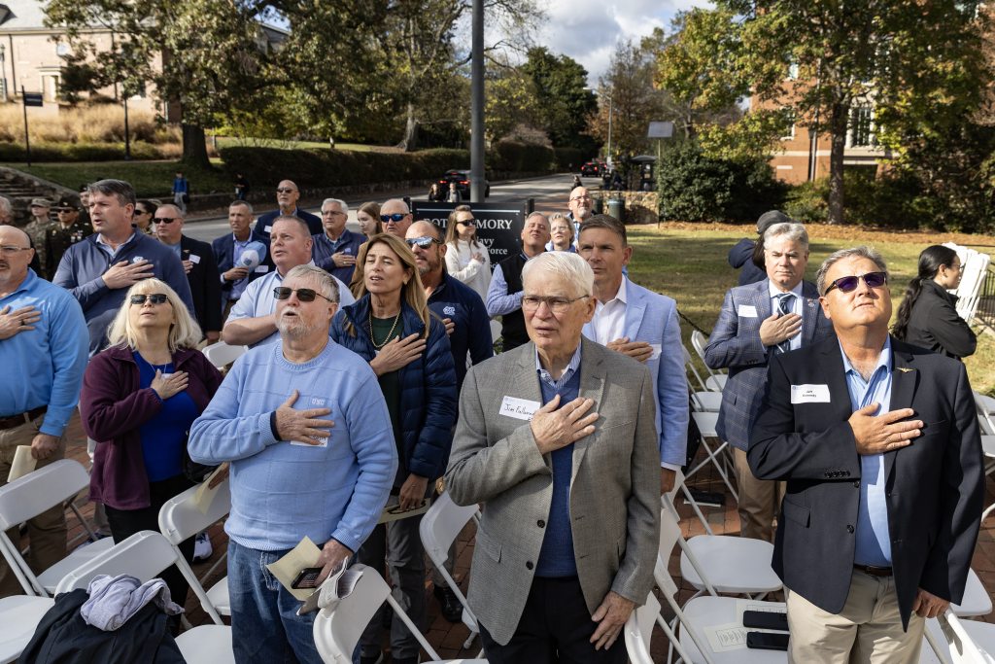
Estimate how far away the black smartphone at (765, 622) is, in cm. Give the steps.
Edge pixels: (742, 618), (787, 622)
Real size parallel to the image plane ≈ 19.3 cm
Apparent size = √((787 - 742)² + (622 - 618)²) = 45 px
Focal length ≈ 740 px
Distance from the camera = focal length × real size / apparent size = 740 × 19.3 / 45 = 317.4 cm
